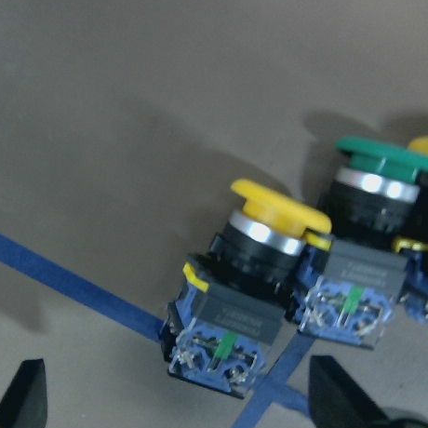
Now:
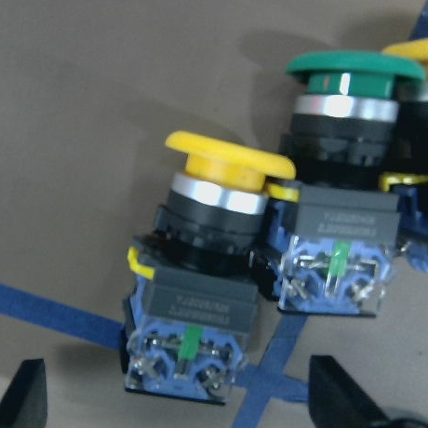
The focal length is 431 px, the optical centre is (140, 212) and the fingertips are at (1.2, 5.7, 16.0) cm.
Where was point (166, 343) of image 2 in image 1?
[206, 343]
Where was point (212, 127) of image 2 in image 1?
[267, 177]
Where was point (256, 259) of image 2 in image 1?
[281, 287]
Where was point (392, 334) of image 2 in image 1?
[381, 366]
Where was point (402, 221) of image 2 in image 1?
[407, 278]
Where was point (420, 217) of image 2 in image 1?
[421, 276]
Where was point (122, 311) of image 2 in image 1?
[166, 311]
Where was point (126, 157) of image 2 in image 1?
[193, 190]
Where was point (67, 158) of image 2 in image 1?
[146, 183]
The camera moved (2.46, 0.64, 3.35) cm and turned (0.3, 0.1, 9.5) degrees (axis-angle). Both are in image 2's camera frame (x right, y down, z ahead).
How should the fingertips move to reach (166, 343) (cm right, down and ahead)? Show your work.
In image 1: (206, 343)
Lens distortion: small
With the camera's turn undone = (206, 343) rotated by (-0.3, -0.1, -9.5) degrees = (226, 333)
Shift in x = 226 - 166 = 60 px
Pixels from centre = 226 - 140 = 86 px
Depth = (focal length * move right - pixels from centre * move ahead) / shift = (431 * 2.46 - 86 * 3.35) / 60 = (1060.26 - 288.1) / 60 = 772.16 / 60 = 12.9 cm
Right of the camera = (x - centre x) * depth / focal length = (166 - 140) * 12.9 / 431 = 0.8 cm
Down from the camera = (y - centre y) * depth / focal length = (343 - 212) * 12.9 / 431 = 3.9 cm
From the fingertips = (right, down, depth) - fingertips = (0.8, 3.9, 12.9) - (1.2, 5.7, 16.0) = (-0.4, -1.8, -3.1) cm
Between the fingers? no
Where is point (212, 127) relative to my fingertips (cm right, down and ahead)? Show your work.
In image 1: (267, 177)
Lens distortion: small
With the camera's turn undone = (267, 177) rotated by (-0.3, -0.1, -9.5) degrees = (259, 159)
Shift in x = 259 - 212 = 47 px
Pixels from centre = 259 - 140 = 119 px
Depth = (focal length * move right - pixels from centre * move ahead) / shift = (431 * 2.46 - 119 * 3.35) / 47 = (1060.26 - 398.65) / 47 = 661.61 / 47 = 14.1 cm
Right of the camera = (x - centre x) * depth / focal length = (212 - 140) * 14.1 / 431 = 2.4 cm
Down from the camera = (y - centre y) * depth / focal length = (127 - 212) * 14.1 / 431 = -2.8 cm
From the fingertips = (right, down, depth) - fingertips = (2.4, -2.8, 14.1) - (1.2, 5.7, 16.0) = (1.2, -8.5, -1.9) cm
Between the fingers? no
